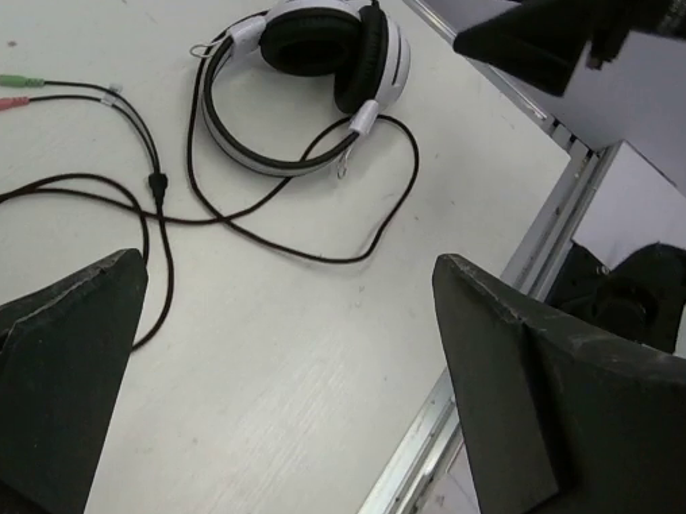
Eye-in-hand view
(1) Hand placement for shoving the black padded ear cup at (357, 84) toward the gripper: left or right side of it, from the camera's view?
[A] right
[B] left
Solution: A
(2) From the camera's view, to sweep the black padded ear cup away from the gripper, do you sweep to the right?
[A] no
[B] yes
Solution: B
